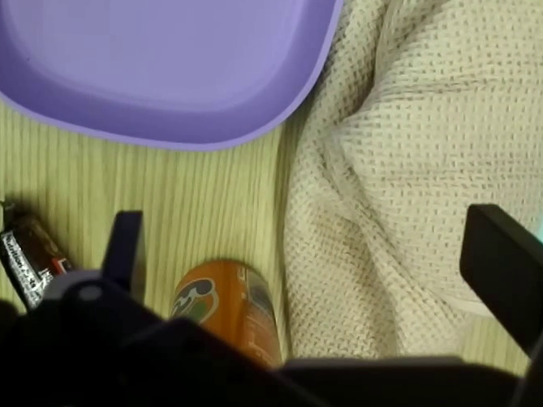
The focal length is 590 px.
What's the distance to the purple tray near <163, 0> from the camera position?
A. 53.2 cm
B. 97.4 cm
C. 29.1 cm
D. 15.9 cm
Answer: C
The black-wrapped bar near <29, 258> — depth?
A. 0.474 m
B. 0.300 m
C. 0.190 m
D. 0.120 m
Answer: B
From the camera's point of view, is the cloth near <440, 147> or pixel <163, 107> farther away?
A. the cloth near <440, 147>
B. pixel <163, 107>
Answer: B
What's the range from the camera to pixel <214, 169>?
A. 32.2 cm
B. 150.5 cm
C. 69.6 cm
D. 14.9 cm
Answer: A
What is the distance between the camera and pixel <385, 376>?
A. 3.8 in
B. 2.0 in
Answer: A
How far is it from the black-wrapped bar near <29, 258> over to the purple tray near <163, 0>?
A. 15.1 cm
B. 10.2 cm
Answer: A
